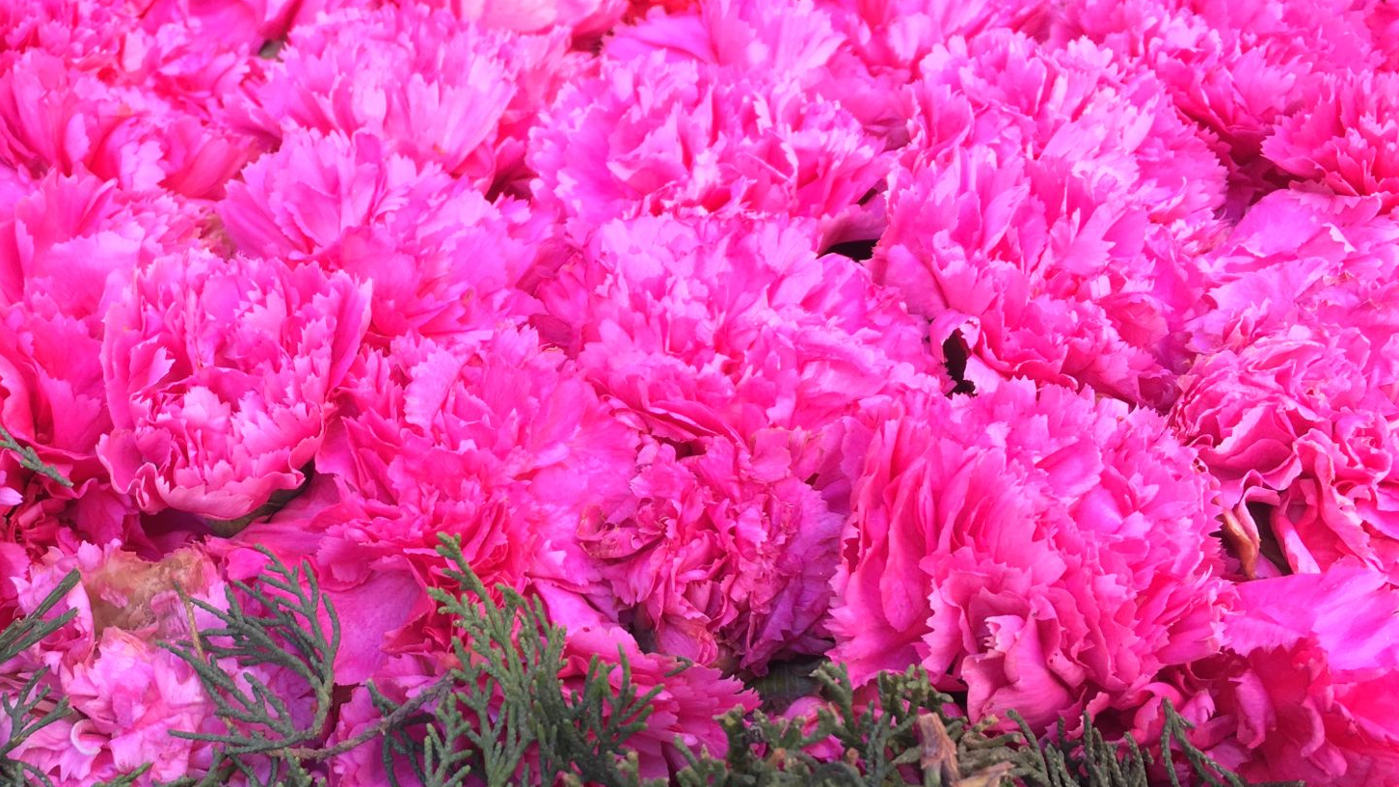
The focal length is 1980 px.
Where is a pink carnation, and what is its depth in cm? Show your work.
Location: (1028, 553)
Endpoints: (843, 537), (1217, 572)
Size in pixels = √((1217 − 843)² + (572 − 537)²) = 376 px
Actual size ≈ 6.3 cm
Distance = focal length × actual size / size in pixels = 1980 × 6.3 / 376 = 33.2 cm
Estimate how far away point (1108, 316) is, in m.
0.371
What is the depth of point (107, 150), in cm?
39.8
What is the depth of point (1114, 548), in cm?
33.4
